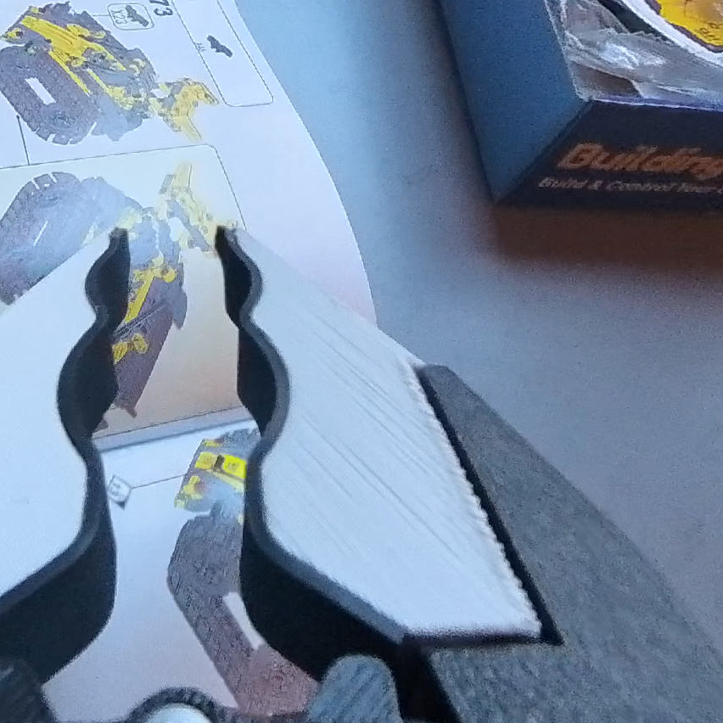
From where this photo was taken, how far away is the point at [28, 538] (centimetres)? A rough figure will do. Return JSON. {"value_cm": 7}
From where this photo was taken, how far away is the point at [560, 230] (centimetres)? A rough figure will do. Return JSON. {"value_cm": 28}
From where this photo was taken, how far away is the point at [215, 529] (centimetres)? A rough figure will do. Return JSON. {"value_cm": 18}
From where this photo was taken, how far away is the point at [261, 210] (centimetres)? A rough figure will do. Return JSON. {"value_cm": 22}
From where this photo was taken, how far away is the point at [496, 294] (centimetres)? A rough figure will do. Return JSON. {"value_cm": 26}
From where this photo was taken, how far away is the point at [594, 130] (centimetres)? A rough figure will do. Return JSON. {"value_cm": 24}
